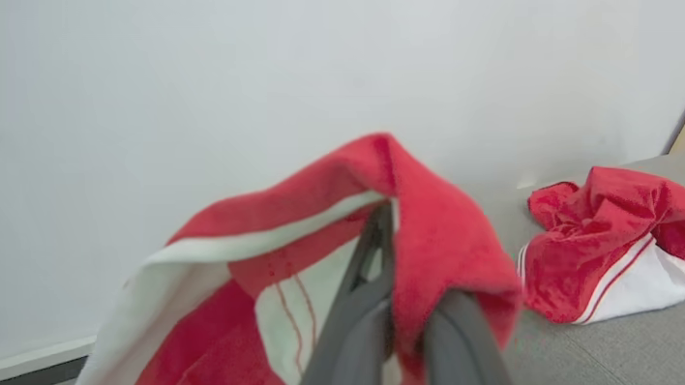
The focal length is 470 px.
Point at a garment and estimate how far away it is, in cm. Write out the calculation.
Position in the image: (611, 260)
Endpoints: (598, 167), (629, 313)
Size in pixels = √((629 - 598)² + (313 - 167)²) = 149 px
True size ≈ 16.0 cm
Depth = focal length × true size / size in pixels = 470 × 16.0 / 149 = 50.5 cm
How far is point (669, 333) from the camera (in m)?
0.485
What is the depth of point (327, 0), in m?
0.606
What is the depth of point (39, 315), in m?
0.577
